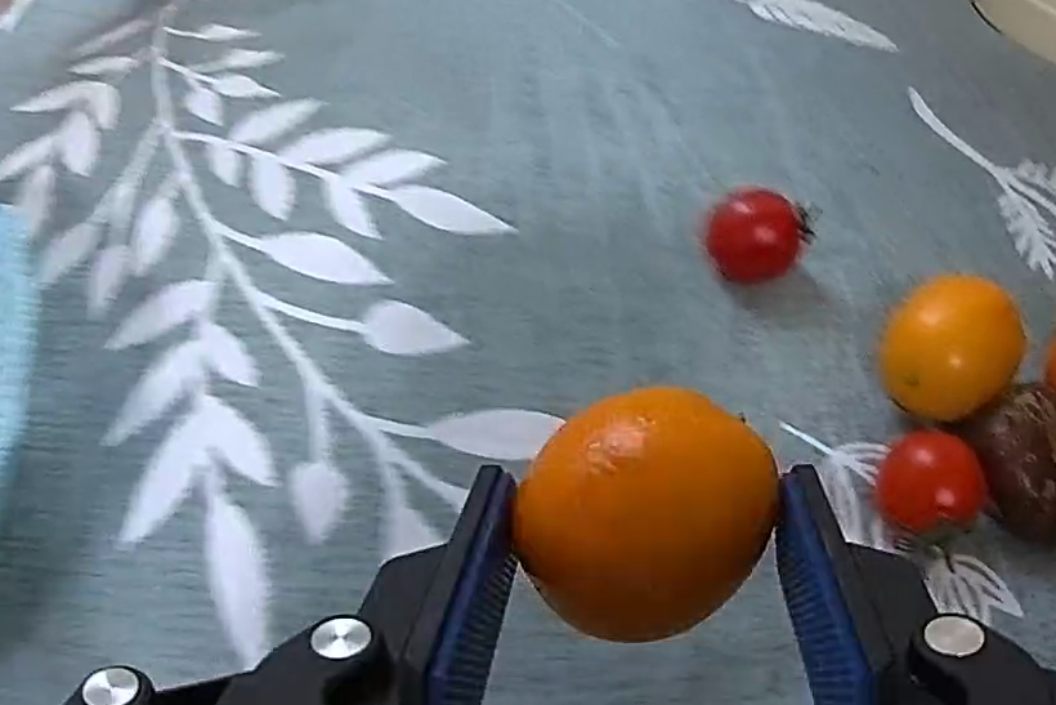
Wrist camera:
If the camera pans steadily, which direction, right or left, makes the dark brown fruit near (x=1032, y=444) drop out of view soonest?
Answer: Left
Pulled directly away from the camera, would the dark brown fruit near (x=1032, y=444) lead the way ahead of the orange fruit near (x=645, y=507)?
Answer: Yes
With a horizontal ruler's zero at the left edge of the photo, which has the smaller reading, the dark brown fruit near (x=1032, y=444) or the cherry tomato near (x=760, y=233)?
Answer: The cherry tomato
